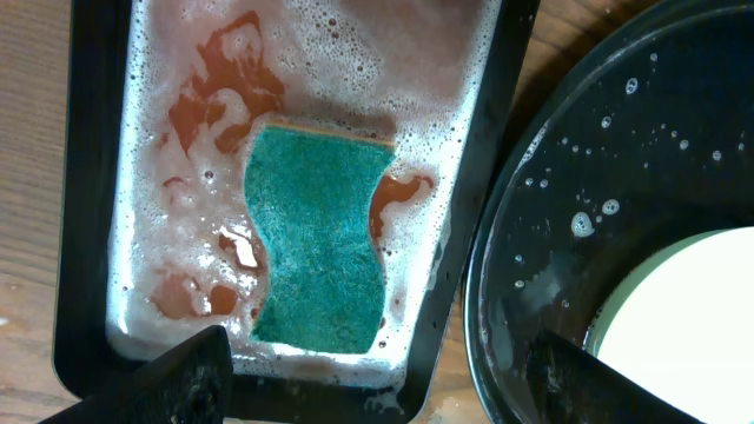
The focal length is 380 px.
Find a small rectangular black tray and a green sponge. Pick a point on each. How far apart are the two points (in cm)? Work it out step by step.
Small rectangular black tray: pixel (87, 177), depth ≈ 17.7 cm
Green sponge: pixel (318, 236), depth ≈ 19.5 cm
Gap across the image ≈ 10.9 cm
Depth gap = 19.5 - 17.7 = 1.8 cm
Straight-line distance = √(gap across the image² + depth gap²) = √(10.9² + 1.8²) = 11.0 cm
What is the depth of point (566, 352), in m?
0.08
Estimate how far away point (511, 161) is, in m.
0.21
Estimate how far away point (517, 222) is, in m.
0.23
